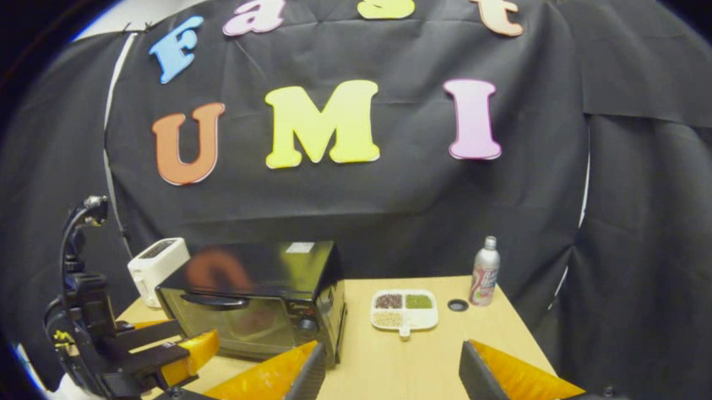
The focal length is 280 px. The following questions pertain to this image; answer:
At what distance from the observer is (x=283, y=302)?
37.4 centimetres

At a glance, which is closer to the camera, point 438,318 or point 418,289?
point 438,318

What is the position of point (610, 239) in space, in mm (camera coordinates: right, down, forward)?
(783, 94, 543)

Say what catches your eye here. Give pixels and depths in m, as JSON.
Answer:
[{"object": "food tray", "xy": [404, 310], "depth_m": 0.574}, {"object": "small dark round cap", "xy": [458, 305], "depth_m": 0.588}, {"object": "bottle", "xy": [485, 271], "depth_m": 0.558}]

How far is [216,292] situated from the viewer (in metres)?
0.387

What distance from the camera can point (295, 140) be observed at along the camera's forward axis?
77.6 centimetres

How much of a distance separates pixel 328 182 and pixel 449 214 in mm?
375

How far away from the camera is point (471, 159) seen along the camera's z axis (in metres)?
0.735

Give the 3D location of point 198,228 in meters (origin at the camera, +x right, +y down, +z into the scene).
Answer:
(-0.558, 0.085, 0.821)

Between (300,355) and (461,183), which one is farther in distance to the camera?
(461,183)

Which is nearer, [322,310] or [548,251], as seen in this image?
[322,310]

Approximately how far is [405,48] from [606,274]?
1.024 metres

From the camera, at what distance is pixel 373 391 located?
1.139 ft

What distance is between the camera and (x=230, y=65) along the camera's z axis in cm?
71.2

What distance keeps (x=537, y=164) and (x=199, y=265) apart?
0.980 metres

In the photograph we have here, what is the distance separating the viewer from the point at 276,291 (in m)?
0.389

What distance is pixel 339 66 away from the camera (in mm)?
727

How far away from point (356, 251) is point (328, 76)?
2.041 feet
